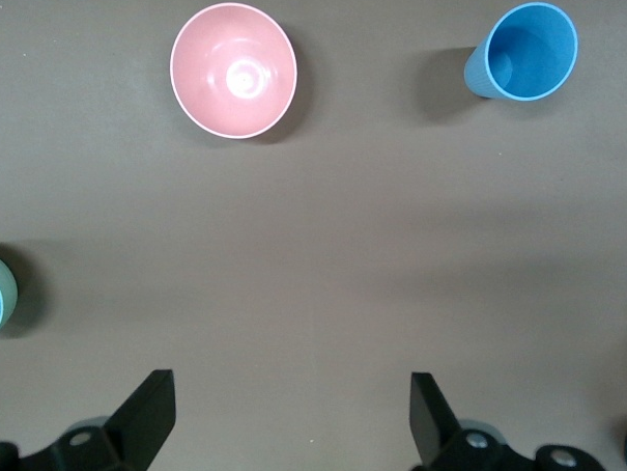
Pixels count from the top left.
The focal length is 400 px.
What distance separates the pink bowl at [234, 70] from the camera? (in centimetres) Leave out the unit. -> 46.4
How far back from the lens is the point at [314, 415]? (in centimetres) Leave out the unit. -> 57.3
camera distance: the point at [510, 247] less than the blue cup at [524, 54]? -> No.
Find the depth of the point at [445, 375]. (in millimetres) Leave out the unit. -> 547
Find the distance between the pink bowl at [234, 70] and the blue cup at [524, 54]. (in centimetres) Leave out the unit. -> 32.2
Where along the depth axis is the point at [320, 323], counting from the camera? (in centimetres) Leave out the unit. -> 53.9
